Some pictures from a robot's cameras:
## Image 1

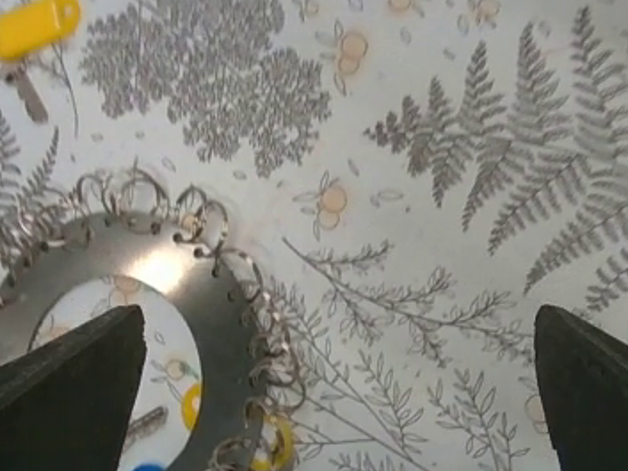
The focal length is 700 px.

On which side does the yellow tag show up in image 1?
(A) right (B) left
(B)

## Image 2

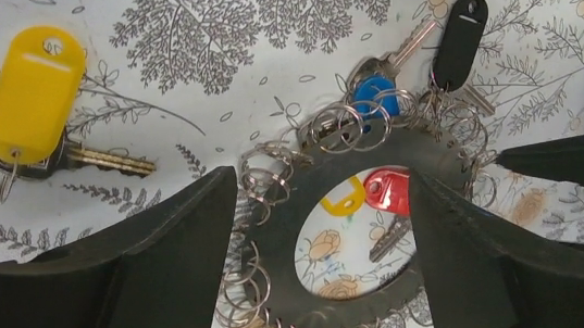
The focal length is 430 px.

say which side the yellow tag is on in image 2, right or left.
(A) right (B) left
(B)

